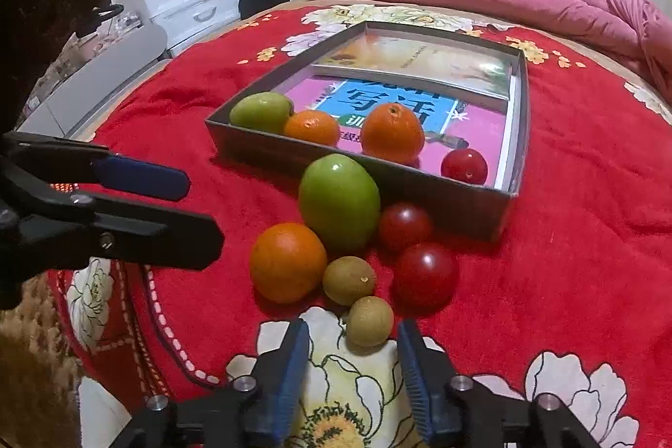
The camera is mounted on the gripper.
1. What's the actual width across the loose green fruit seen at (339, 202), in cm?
I'd say 5.0cm.
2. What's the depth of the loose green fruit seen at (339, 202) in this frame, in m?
Looks like 0.146m.
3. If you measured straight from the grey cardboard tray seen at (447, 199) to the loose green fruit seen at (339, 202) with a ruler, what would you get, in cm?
Straight line: 5.6cm.
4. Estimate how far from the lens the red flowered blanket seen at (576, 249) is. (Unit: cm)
About 14.3cm.
